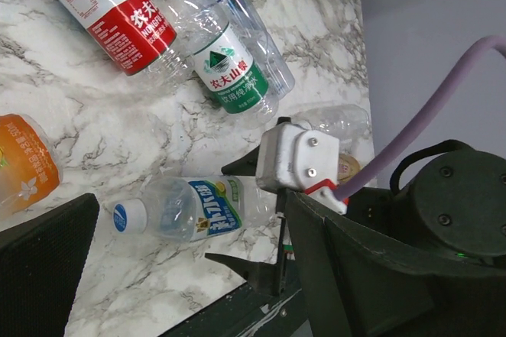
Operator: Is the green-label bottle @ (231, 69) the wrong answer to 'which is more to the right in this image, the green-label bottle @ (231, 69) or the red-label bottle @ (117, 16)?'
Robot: No
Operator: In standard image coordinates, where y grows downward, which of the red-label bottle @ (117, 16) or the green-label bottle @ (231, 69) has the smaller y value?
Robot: The red-label bottle
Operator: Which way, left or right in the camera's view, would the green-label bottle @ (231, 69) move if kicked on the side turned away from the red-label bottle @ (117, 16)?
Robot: Left
